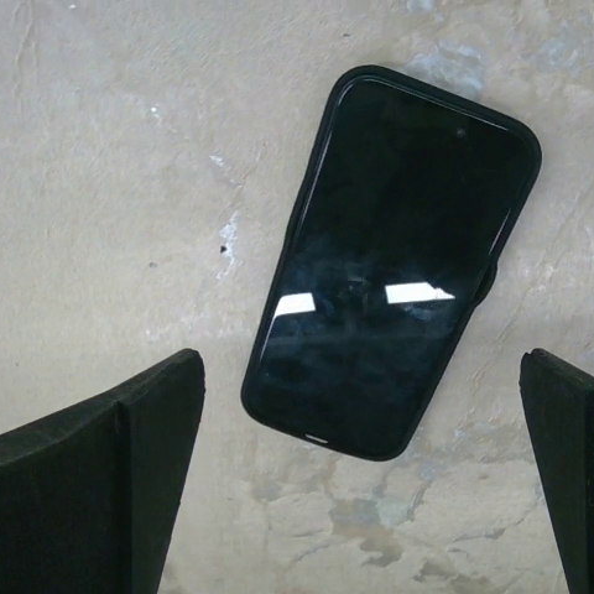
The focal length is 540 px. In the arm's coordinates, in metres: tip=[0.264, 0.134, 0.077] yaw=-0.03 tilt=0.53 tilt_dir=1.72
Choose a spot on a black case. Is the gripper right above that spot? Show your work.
Black case: pixel (390, 260)
Spot straight below the gripper: (380, 291)
Error right in the image ≈ 0.005 m
Error up in the image ≈ 0.012 m
Image right, in the arm's axes = (cos(yaw), sin(yaw)) = (cos(-0.03), sin(-0.03)) = (1.000, -0.030)
Image up, in the arm's axes = (-sin(yaw), cos(yaw)) = (0.030, 1.000)
Move = error right × image right + error up × image up = 0.005 × (1.000, -0.030) + 0.012 × (0.030, 1.000) = (0.005, 0.012) m
New position = tip + move = (0.264, 0.134) + (0.005, 0.012) = (0.269, 0.146) m
Distance to move = √(0.005² + 0.012²) = 0.013 m
Lined up (within 0.02 m)? 0.013 < 0.02, so yes
